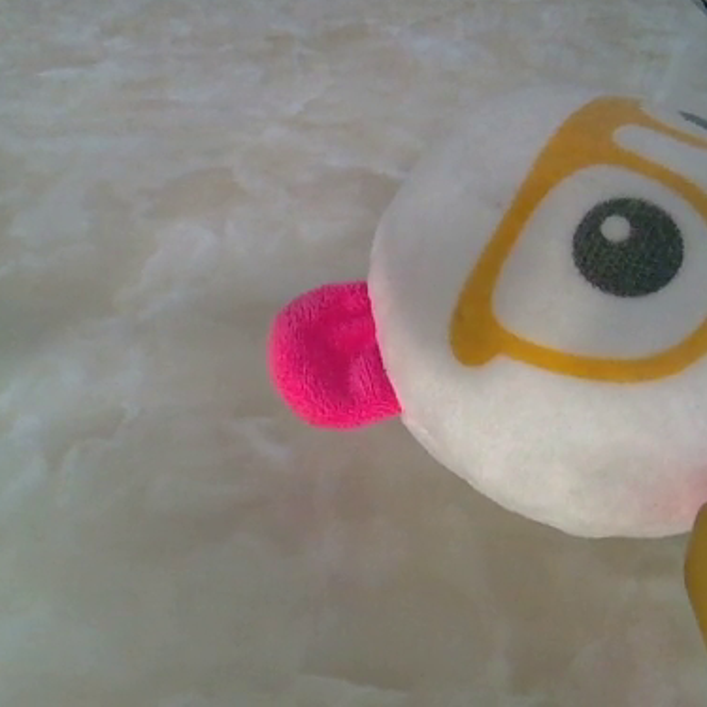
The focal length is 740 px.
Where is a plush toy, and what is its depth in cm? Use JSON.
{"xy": [606, 330], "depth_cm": 13.7}
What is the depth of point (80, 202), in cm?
26.2
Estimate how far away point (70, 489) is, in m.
0.187
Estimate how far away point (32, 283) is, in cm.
23.5
